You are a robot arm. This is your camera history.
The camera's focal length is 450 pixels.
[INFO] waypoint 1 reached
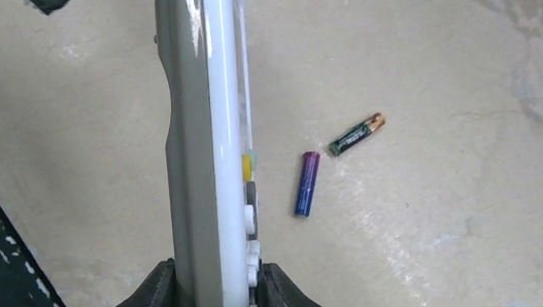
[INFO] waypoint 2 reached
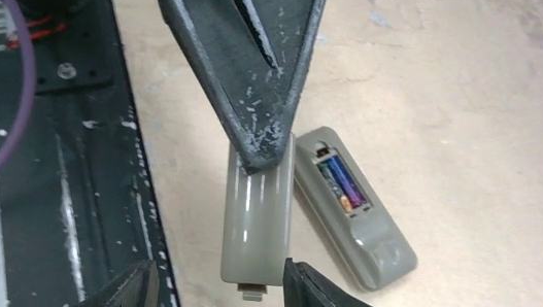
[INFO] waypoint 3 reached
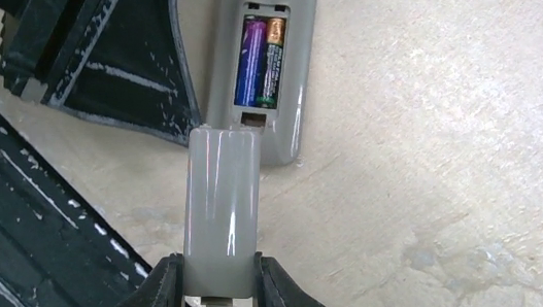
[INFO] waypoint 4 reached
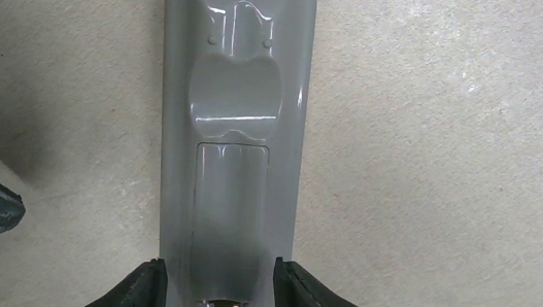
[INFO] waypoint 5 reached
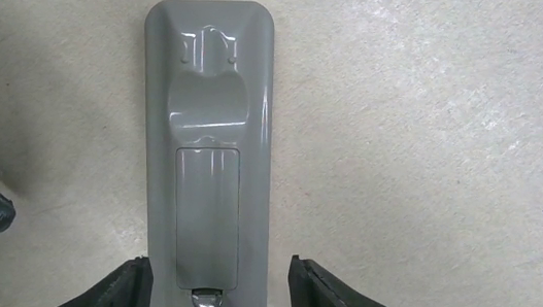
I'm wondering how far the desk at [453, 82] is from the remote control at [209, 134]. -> 106 mm
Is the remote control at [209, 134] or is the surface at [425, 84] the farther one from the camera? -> the surface at [425, 84]
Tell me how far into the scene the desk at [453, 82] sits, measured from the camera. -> 197 mm
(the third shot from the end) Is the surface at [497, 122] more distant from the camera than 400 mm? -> no
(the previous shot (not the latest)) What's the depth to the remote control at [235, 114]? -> 144 mm
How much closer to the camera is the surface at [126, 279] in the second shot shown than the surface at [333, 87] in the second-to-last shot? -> 59 mm
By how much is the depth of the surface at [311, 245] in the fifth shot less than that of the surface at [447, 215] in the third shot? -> 44 mm
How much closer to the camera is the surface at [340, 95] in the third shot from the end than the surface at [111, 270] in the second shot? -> 60 mm
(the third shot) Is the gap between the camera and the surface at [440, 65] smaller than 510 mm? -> yes
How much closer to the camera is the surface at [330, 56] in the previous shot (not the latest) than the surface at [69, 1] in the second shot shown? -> 198 mm
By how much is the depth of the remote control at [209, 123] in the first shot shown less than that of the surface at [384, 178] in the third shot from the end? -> 134 mm
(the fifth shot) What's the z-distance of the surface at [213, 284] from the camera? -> 171 mm
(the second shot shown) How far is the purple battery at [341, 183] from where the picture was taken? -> 353 mm
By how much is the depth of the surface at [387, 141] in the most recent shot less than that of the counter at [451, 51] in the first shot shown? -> 155 mm
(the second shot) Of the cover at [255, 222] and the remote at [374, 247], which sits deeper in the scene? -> the remote
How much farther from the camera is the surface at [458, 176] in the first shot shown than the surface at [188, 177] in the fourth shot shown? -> 186 mm
